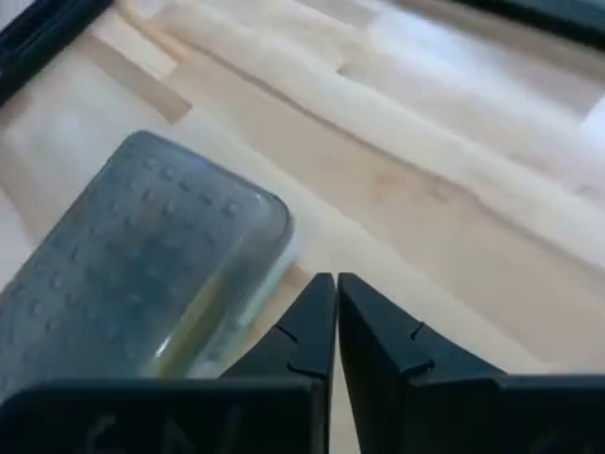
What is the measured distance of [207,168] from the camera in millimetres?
237

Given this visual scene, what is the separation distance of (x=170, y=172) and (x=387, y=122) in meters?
0.15

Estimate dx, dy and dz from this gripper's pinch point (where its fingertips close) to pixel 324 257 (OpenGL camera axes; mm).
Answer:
(2, -1, -150)

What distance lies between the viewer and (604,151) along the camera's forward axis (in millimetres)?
236

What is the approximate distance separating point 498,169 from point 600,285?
8.5cm

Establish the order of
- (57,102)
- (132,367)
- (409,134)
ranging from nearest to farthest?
1. (132,367)
2. (409,134)
3. (57,102)

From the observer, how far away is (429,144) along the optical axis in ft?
0.89

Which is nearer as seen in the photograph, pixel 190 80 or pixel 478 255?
pixel 478 255

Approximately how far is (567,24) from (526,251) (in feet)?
0.54

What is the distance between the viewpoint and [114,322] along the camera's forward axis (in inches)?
8.51

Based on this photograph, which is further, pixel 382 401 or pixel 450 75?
pixel 450 75

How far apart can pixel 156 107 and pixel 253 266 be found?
0.709 feet

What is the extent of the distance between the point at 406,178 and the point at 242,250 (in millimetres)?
119

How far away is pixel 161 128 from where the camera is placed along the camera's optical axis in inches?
13.85

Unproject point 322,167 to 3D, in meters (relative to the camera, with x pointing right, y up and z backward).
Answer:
(0.014, 0.042, -0.288)

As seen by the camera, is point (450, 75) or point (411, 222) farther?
point (450, 75)

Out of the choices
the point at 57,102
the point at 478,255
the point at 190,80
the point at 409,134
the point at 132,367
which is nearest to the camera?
the point at 132,367

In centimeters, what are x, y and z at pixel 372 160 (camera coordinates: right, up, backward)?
(4.7, 4.5, -27.8)

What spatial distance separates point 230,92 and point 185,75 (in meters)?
0.06

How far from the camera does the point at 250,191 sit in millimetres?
225

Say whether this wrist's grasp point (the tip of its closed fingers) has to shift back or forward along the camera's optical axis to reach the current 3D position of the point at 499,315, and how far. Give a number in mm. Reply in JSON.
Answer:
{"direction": "forward", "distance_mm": 106}

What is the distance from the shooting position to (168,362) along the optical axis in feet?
0.67

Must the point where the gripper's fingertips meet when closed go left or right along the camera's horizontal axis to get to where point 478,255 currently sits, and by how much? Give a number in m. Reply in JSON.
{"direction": "right", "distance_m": 0.088}

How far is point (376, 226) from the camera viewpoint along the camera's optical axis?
0.26 meters

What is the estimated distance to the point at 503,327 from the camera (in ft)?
0.70

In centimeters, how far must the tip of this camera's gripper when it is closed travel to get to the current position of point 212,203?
13.7

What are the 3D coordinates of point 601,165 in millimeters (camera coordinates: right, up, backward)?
(173, 35, -234)
